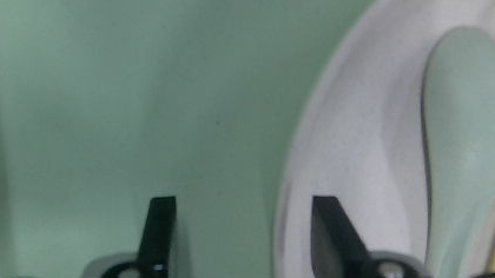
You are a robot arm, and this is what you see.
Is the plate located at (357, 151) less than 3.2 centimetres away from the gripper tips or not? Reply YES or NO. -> NO
